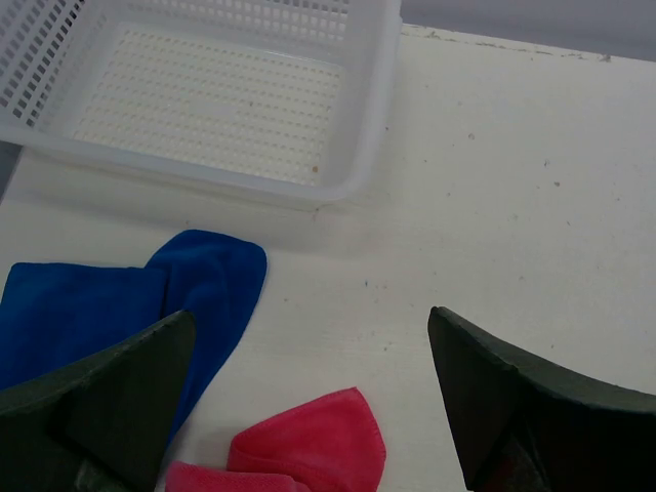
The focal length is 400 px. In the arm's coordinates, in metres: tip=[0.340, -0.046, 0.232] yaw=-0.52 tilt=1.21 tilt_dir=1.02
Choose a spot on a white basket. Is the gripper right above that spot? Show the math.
White basket: pixel (253, 94)
Where the gripper would land: (305, 365)
Error right in the picture ~ -0.063 m
Error up in the picture ~ 0.290 m
Picture right, in the arm's axes = (cos(yaw), sin(yaw)) = (cos(-0.52), sin(-0.52)) = (0.868, -0.497)
Picture up, in the arm's axes = (-sin(yaw), cos(yaw)) = (0.497, 0.868)
Move = error right * picture right + error up * picture up = -0.063 * (0.868, -0.497) + 0.290 * (0.497, 0.868) = (0.089, 0.283) m
New position = tip + move = (0.340, -0.046) + (0.089, 0.283) = (0.429, 0.237) m
Distance to move = sqrt(0.089**2 + 0.283**2) = 0.297 m
Lined up (within 0.02 m)? 0.297 >= 0.02, so no
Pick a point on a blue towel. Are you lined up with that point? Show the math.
Blue towel: pixel (65, 313)
Where the gripper would land: (305, 365)
Error right in the picture ~ -0.184 m
Error up in the picture ~ 0.033 m
Picture right, in the arm's axes = (cos(yaw), sin(yaw)) = (cos(-0.52), sin(-0.52)) = (0.868, -0.497)
Picture up, in the arm's axes = (-sin(yaw), cos(yaw)) = (0.497, 0.868)
Move = error right * picture right + error up * picture up = -0.184 * (0.868, -0.497) + 0.033 * (0.497, 0.868) = (-0.143, 0.120) m
New position = tip + move = (0.340, -0.046) + (-0.143, 0.120) = (0.197, 0.074) m
Distance to move = sqrt((-0.143)**2 + 0.120**2) = 0.187 m
Lined up (within 0.02 m)? 0.187 >= 0.02, so no
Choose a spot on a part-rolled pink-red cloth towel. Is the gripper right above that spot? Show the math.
Part-rolled pink-red cloth towel: pixel (322, 446)
Where the gripper would land: (305, 365)
Error right in the picture ~ 0.015 m
Error up in the picture ~ -0.065 m
Picture right, in the arm's axes = (cos(yaw), sin(yaw)) = (cos(-0.52), sin(-0.52)) = (0.868, -0.497)
Picture up, in the arm's axes = (-sin(yaw), cos(yaw)) = (0.497, 0.868)
Move = error right * picture right + error up * picture up = 0.015 * (0.868, -0.497) + (-0.065) * (0.497, 0.868) = (-0.019, -0.064) m
New position = tip + move = (0.340, -0.046) + (-0.019, -0.064) = (0.321, -0.110) m
Distance to move = sqrt((-0.019)**2 + (-0.064)**2) = 0.067 m
Lined up (within 0.02 m)? 0.067 >= 0.02, so no
